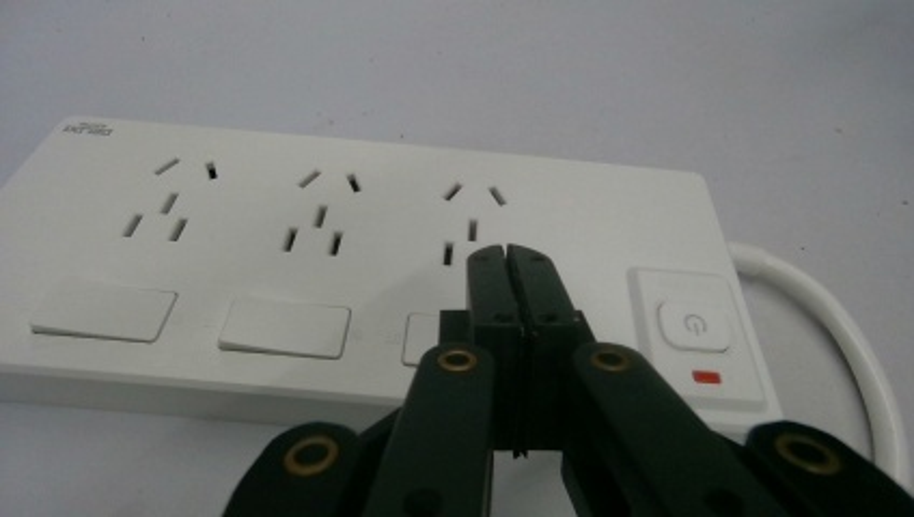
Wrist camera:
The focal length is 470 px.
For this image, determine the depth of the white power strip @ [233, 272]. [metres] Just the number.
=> 0.122
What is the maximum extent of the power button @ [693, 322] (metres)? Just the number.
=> 0.019
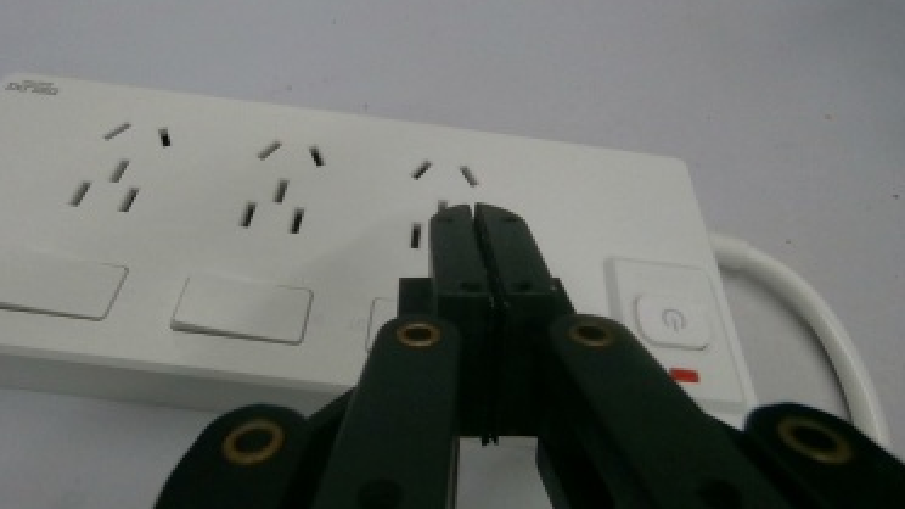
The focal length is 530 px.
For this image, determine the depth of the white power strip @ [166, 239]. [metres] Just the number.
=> 0.130
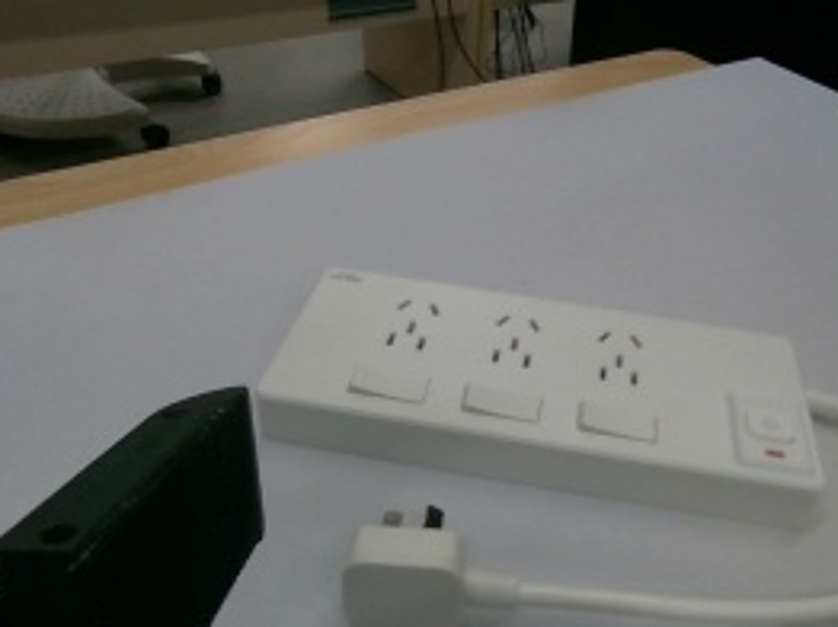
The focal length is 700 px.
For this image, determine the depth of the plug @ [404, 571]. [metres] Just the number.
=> 0.202
